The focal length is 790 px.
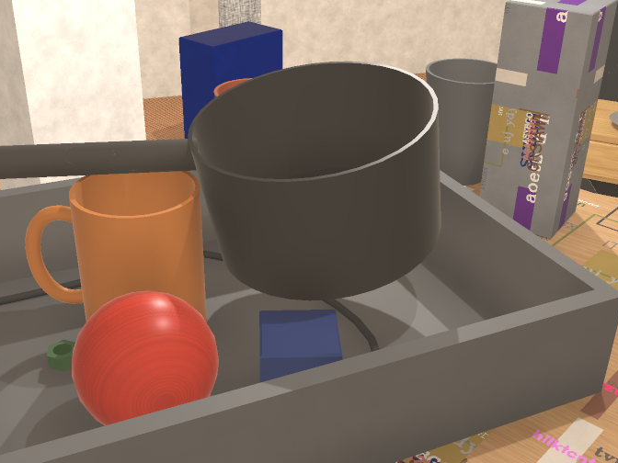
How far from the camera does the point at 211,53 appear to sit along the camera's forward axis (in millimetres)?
2773

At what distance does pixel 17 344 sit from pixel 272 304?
0.598ft

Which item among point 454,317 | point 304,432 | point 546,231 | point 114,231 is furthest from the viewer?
point 546,231

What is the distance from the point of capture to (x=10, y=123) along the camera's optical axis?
2.098 metres

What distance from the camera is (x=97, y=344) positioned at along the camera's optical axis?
1.412 feet

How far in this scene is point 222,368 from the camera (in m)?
0.527

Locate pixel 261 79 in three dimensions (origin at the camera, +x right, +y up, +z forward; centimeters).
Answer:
(-3.6, 11.5, 59.9)

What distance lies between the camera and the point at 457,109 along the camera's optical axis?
0.751m

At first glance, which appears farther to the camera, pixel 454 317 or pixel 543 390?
pixel 454 317

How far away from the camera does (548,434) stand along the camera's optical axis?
0.482 meters

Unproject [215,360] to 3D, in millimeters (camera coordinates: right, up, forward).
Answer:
(-54, -75, 459)

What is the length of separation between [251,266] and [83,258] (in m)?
0.109

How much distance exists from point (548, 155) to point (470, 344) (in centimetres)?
28.6

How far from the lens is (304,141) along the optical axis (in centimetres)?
63.8

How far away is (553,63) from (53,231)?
0.418m

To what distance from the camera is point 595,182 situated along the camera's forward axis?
2.274 meters

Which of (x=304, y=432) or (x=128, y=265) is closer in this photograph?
(x=304, y=432)
